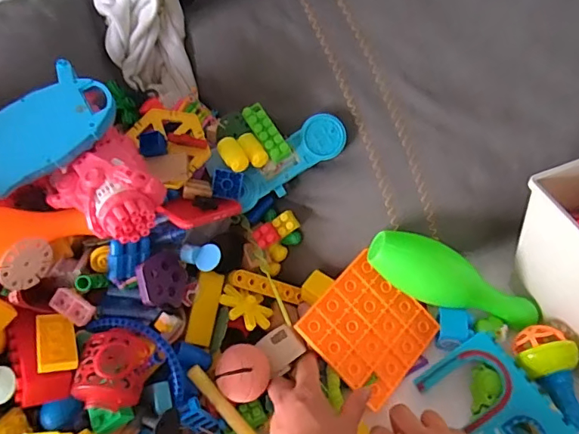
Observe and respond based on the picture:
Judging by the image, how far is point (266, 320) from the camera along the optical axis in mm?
541

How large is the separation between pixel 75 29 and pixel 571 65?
0.574 m

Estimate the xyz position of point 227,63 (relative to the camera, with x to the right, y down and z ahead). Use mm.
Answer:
(-73, -180, 573)

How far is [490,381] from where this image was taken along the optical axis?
0.498 metres

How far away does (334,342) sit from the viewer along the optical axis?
52.3 centimetres

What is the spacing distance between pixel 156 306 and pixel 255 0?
377 mm

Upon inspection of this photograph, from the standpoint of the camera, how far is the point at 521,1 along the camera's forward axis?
1.859 ft

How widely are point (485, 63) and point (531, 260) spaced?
0.229 m

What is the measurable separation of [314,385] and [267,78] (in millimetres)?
341

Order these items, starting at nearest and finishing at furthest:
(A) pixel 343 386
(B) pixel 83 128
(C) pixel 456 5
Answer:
(B) pixel 83 128 → (A) pixel 343 386 → (C) pixel 456 5

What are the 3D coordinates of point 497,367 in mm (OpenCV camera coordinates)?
(213, 153, 498)

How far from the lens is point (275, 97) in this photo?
1.869 feet

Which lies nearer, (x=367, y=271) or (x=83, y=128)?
(x=83, y=128)

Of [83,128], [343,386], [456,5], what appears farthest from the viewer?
[456,5]

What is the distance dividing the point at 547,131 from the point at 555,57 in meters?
0.088

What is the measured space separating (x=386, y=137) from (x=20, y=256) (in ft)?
1.301

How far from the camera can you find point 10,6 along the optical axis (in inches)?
20.85

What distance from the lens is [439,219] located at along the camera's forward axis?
1.834 ft

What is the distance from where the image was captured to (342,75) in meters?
0.564

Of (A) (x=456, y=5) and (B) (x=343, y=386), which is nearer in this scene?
(B) (x=343, y=386)

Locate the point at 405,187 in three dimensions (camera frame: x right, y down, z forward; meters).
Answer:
(0.132, -0.033, 0.555)

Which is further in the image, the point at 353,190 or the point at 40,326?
the point at 353,190

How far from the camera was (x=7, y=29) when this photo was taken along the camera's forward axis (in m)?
0.522
